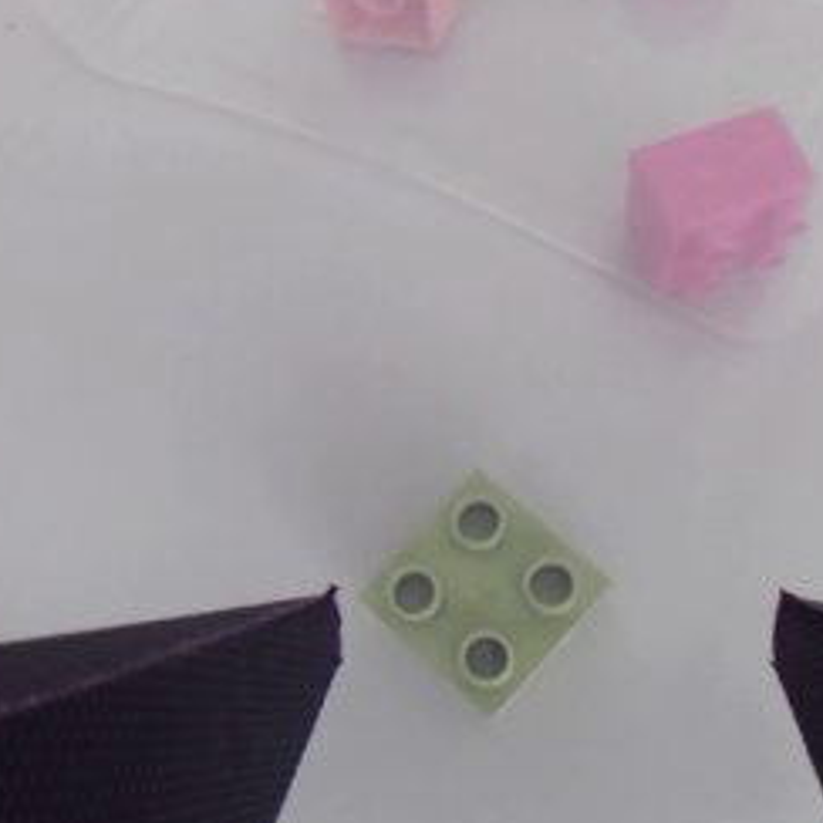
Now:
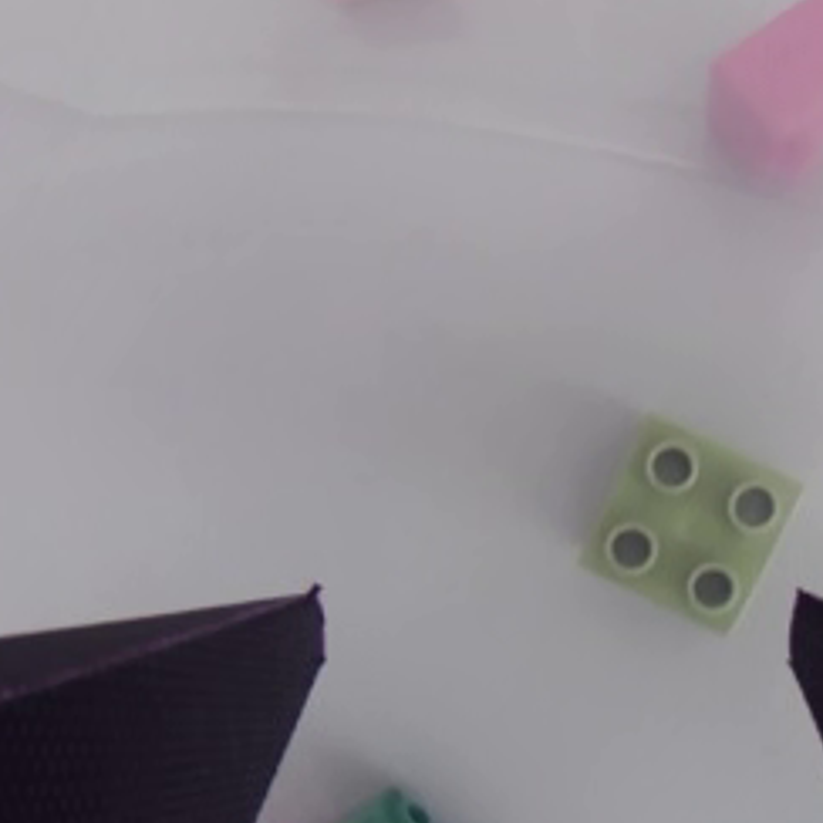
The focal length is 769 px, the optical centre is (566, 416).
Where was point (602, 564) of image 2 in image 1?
[380, 602]
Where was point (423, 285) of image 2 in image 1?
[313, 302]
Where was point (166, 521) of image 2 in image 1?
[12, 447]
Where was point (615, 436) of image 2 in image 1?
[436, 481]
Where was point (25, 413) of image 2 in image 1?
out of view
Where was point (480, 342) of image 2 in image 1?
[346, 368]
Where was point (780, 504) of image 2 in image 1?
[581, 591]
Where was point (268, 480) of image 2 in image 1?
[112, 438]
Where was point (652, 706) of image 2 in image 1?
[403, 777]
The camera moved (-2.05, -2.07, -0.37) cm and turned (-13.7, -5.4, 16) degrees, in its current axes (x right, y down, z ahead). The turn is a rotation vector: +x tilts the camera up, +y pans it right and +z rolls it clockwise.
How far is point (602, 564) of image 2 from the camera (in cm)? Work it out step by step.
Same point in image 1: (380, 602)
Lens distortion: small
With the camera's turn undone = (380, 602) rotated by (13.7, 5.4, -16) degrees = (490, 447)
Disparity in y = 447 - 564 = -117 px
Pixels from centre = 447 - 416 = 31 px
Depth = (focal length * move down - pixels from centre * move ahead) / disparity = (769 * (-2.07) - 31 * (-0.37)) / (-117) = (-1591.83 - (-11.47)) / (-117) = -1580.36 / (-117) = 13.5 cm
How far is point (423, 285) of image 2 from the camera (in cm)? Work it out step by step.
Same point in image 1: (313, 302)
Lens distortion: too large to triangulate
Depth: about 16.4 cm
